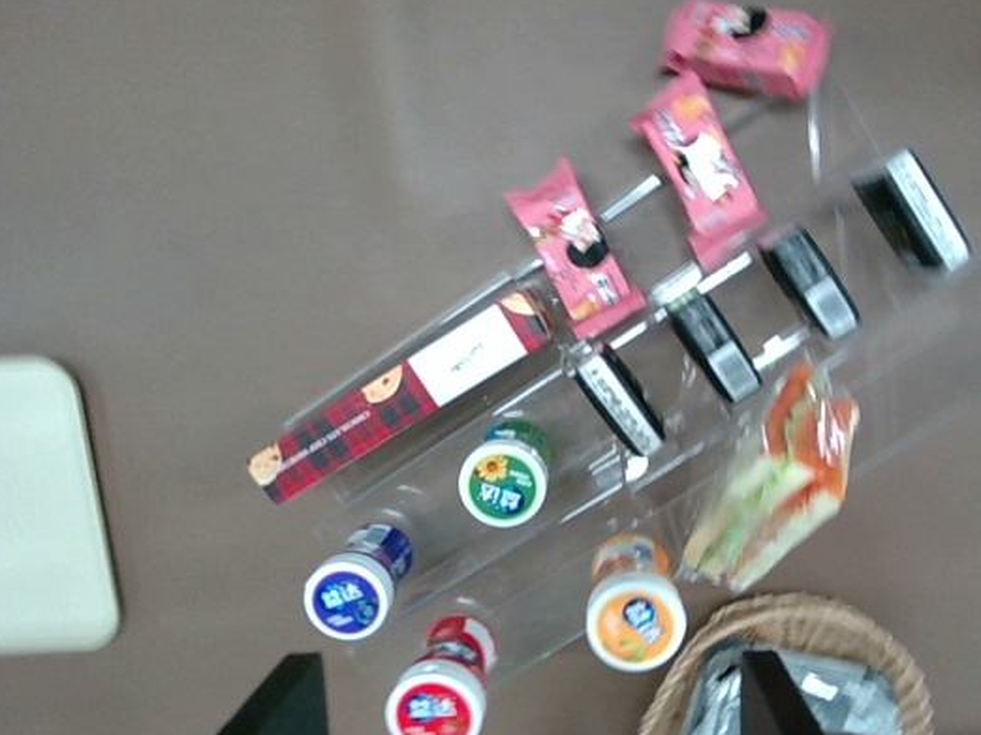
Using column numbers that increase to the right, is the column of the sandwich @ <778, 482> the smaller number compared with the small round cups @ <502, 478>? No.
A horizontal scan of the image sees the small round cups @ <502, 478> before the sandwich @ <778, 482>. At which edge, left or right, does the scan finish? Right.
